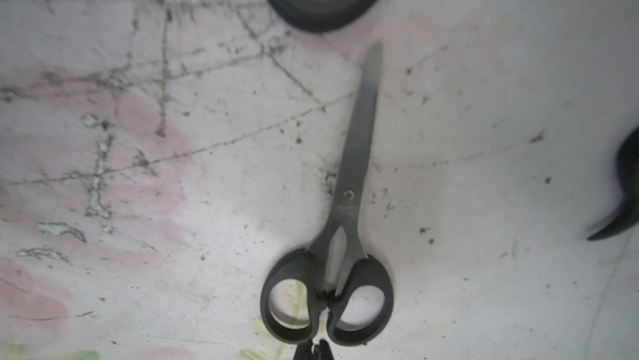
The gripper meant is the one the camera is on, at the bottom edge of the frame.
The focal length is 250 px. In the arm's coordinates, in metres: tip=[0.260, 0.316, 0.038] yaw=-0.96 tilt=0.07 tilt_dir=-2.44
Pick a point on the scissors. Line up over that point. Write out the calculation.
Scissors: pixel (302, 265)
Where the gripper would land: (311, 308)
Gap right in the picture ≈ -0.004 m
Gap up in the picture ≈ 0.024 m
Picture right, in the arm's axes = (cos(yaw), sin(yaw)) = (cos(-0.96), sin(-0.96)) = (0.574, -0.819)
Picture up, in the arm's axes = (-sin(yaw), cos(yaw)) = (0.819, 0.574)
Move = gap right × picture right + gap up × picture up = -0.004 × (0.574, -0.819) + 0.024 × (0.819, 0.574) = (0.017, 0.017) m
Target = tip + move = (0.260, 0.316) + (0.017, 0.017) = (0.277, 0.333) m
Distance to move = √(0.017² + 0.017²) = 0.024 m
Lined up already (within 0.02 m)? 0.024 ≥ 0.02, so no
